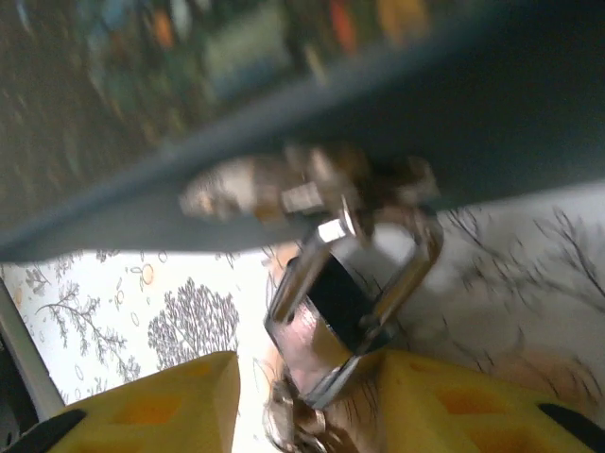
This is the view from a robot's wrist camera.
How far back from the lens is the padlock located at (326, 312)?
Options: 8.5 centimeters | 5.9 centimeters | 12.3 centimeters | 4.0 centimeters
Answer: 8.5 centimeters
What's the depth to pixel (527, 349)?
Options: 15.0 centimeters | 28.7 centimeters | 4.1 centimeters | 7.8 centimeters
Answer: 7.8 centimeters
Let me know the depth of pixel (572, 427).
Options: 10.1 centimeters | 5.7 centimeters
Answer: 5.7 centimeters
